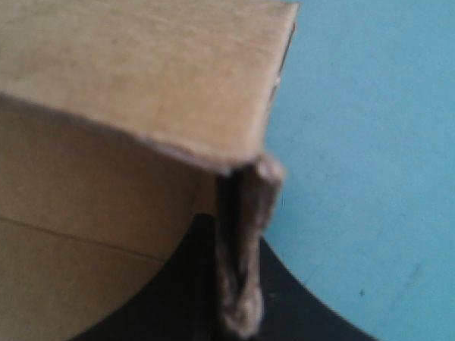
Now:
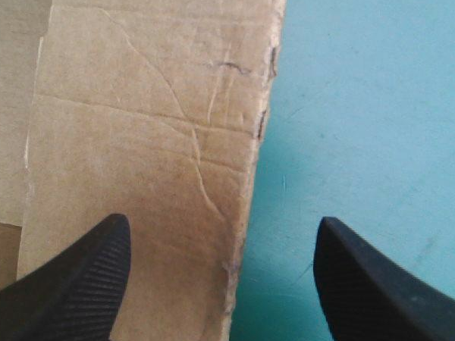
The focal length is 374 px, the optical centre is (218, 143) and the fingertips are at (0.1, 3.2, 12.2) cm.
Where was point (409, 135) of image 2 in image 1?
[400, 162]
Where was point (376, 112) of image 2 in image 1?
[371, 139]
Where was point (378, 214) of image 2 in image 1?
[369, 236]
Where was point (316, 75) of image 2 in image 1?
[318, 100]
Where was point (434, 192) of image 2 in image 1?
[422, 219]
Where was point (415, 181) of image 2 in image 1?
[405, 207]
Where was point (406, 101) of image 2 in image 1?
[399, 130]
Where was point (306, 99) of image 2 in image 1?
[308, 121]
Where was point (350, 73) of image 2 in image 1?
[349, 101]
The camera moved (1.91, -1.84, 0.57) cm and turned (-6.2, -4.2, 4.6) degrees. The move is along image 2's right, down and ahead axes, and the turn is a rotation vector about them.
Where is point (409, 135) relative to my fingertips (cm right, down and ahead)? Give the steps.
Same point in image 1: (400, 162)
Lens distortion: small
Corrected for the turn = (400, 162) rotated by (6.2, 4.2, -4.6) degrees = (435, 105)
Parallax in y = 105 − 135 = -30 px
Pixels from centre = 105 − 143 = -38 px
Depth = (focal length × move down − pixels from centre × move ahead) / parallax = (374 × (-1.84) − (-38) × 0.57) / (-30) = (-688.16 − (-21.66)) / (-30) = -666.5 / (-30) = 22.2 cm
Right of the camera = (x − centre x) × depth / focal length = (409 − 218) × 22.2 / 374 = 11.3 cm
Down from the camera = (y − centre y) × depth / focal length = (135 − 143) × 22.2 / 374 = -0.5 cm
From the fingertips = (right, down, depth) − fingertips = (11.3, -0.5, 22.2) − (0.1, 3.2, 12.2) = (11.2, -3.7, 10.0) cm
If I closed now, would that point be between the fingertips? no
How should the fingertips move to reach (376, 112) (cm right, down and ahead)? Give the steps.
Same point in image 1: (371, 139)
Lens distortion: small
Corrected for the turn = (371, 139) rotated by (6.2, 4.2, -4.6) degrees = (403, 84)
Parallax in y = 84 − 112 = -28 px
Pixels from centre = 84 − 143 = -59 px
Depth = (focal length × move down − pixels from centre × move ahead) / parallax = (374 × (-1.84) − (-59) × 0.57) / (-28) = (-688.16 − (-33.63)) / (-28) = -654.53 / (-28) = 23.4 cm
Right of the camera = (x − centre x) × depth / focal length = (376 − 218) × 23.4 / 374 = 9.9 cm
Down from the camera = (y − centre y) × depth / focal length = (112 − 143) × 23.4 / 374 = -1.9 cm
From the fingertips = (right, down, depth) − fingertips = (9.9, -1.9, 23.4) − (0.1, 3.2, 12.2) = (9.8, -5.1, 11.2) cm
If I closed now, would that point be between the fingertips? no
